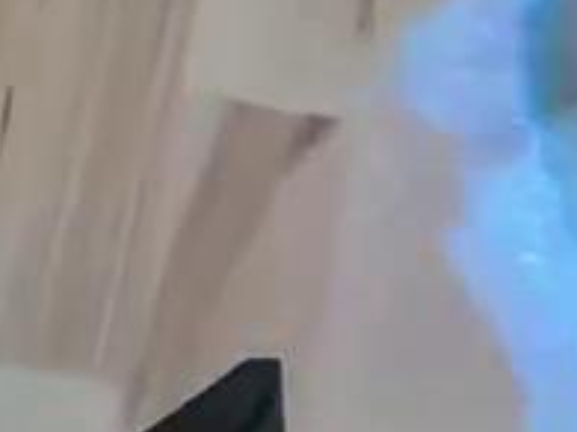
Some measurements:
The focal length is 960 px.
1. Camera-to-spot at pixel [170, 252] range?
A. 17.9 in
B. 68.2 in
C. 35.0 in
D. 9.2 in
D.
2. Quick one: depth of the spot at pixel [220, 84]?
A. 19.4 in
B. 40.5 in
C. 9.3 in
C.
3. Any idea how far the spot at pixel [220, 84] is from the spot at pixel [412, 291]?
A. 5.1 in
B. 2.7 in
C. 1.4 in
B.
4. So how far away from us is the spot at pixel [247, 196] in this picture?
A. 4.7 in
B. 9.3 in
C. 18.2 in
B.
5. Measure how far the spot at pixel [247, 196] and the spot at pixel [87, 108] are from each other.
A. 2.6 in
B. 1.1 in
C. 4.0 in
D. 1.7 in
D.
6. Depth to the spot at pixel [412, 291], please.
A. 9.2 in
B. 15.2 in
A.
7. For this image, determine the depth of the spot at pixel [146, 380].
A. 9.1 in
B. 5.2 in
A.
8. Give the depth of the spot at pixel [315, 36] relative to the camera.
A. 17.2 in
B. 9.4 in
B.
